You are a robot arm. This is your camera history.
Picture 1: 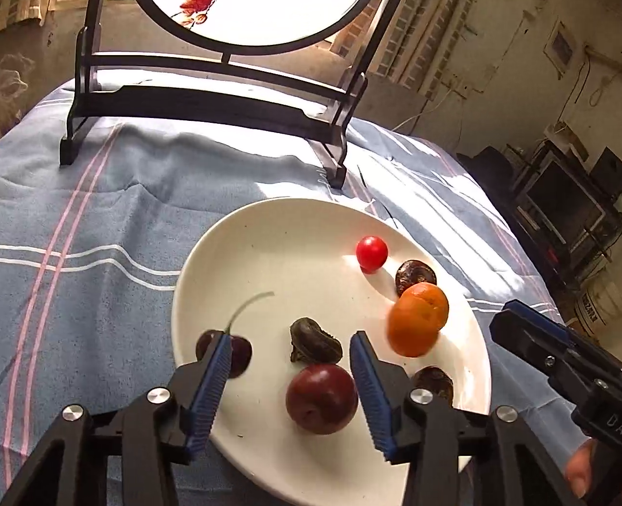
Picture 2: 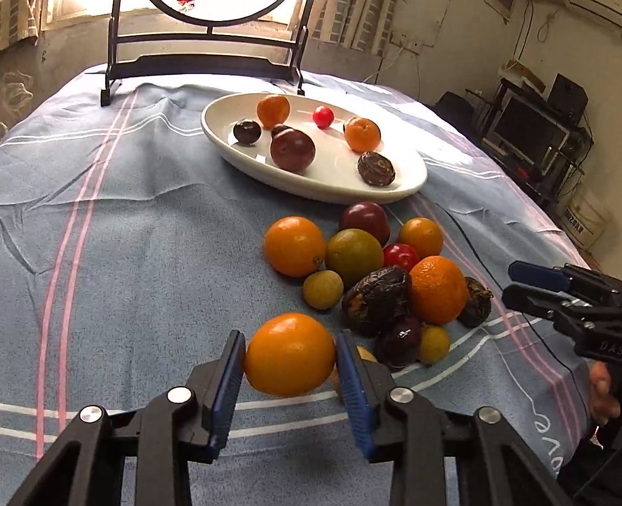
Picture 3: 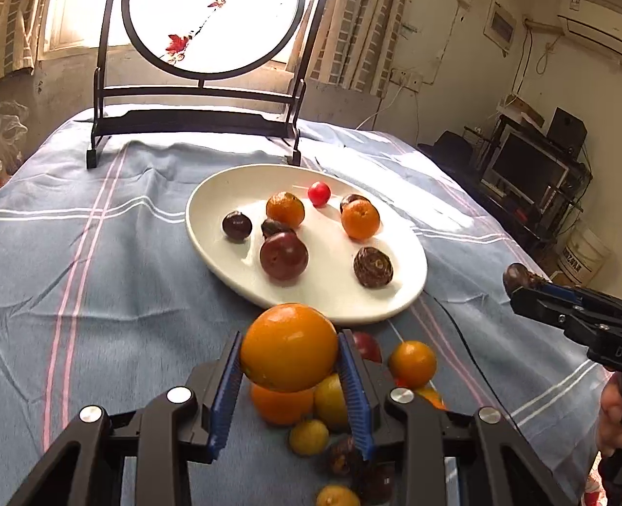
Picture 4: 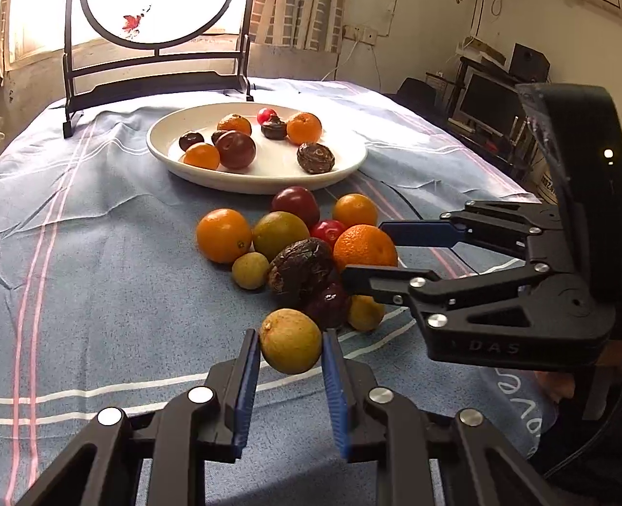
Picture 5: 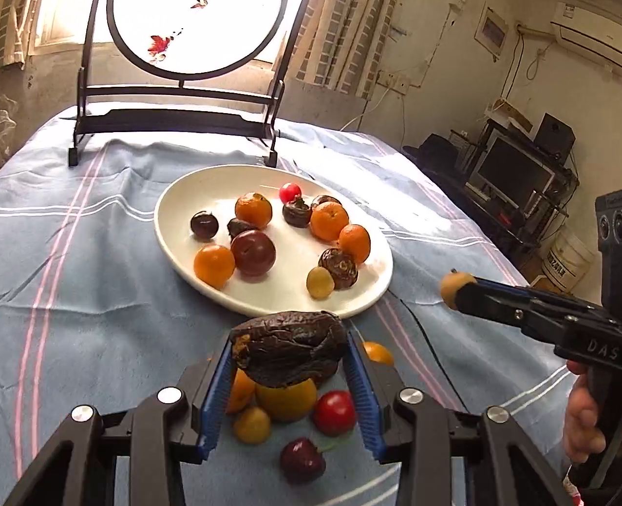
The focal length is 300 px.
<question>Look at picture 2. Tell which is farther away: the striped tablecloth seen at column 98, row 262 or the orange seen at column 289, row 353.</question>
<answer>That's the striped tablecloth.</answer>
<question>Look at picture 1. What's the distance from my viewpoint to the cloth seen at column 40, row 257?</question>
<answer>Close to 6 inches.</answer>
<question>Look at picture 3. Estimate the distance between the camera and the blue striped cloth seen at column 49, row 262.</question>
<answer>Looks like 8 inches.</answer>
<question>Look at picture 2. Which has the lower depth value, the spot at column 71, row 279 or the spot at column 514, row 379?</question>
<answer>The spot at column 71, row 279 is closest.</answer>
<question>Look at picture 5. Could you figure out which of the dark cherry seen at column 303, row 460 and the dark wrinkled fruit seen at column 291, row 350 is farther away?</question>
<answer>Probably the dark cherry.</answer>
